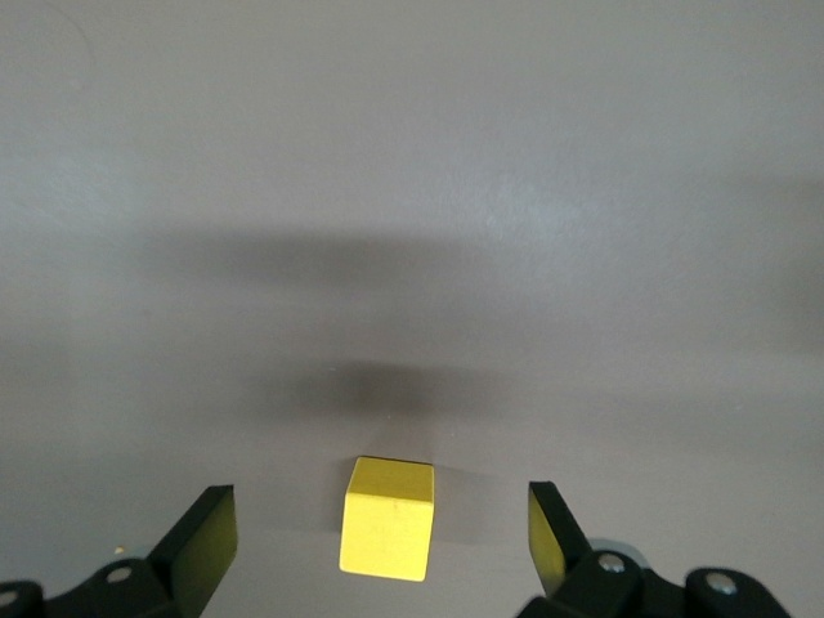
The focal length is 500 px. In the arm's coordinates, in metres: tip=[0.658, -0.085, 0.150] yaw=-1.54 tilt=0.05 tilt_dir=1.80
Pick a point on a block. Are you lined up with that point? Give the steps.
Block: at (388, 519)
Going straight down, the gripper lands at: (408, 375)
Offset right in the image: about -0.010 m
Offset up in the image: about -0.071 m
Image right, in the arm's axes = (cos(yaw), sin(yaw)) = (cos(-1.54), sin(-1.54)) = (0.031, -1.000)
Image up, in the arm's axes = (-sin(yaw), cos(yaw)) = (1.000, 0.031)
Move = offset right * image right + offset up * image up = -0.010 * (0.031, -1.000) + (-0.071) * (1.000, 0.031) = (-0.071, 0.008) m
Goal = tip + move = (0.658, -0.085) + (-0.071, 0.008) = (0.587, -0.077) m
Distance to move = sqrt((-0.071)^2 + 0.008^2) = 0.071 m
Lined up (within 0.02 m)? 0.071 >= 0.02, so no
